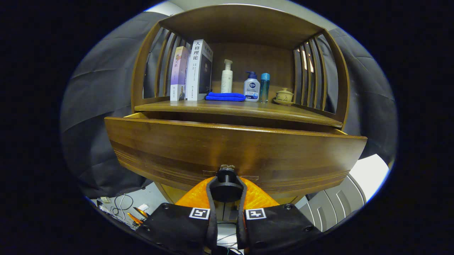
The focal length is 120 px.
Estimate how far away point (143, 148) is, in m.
0.152
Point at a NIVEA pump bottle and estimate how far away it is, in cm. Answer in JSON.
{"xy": [252, 87], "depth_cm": 39.8}
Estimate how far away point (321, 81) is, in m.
0.254
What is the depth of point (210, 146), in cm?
13.8
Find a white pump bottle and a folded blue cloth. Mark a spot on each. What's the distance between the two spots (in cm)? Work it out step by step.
White pump bottle: at (227, 77), depth: about 40.2 cm
Folded blue cloth: at (225, 96), depth: about 37.7 cm
Difference across the image: about 10.4 cm
Depth difference = 40.2 - 37.7 = 2.5 cm
Total distance = sqrt(difference across the image^2 + depth difference^2) = sqrt(10.4^2 + 2.5^2) = 10.7 cm
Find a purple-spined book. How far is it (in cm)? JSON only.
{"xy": [178, 74], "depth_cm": 31.4}
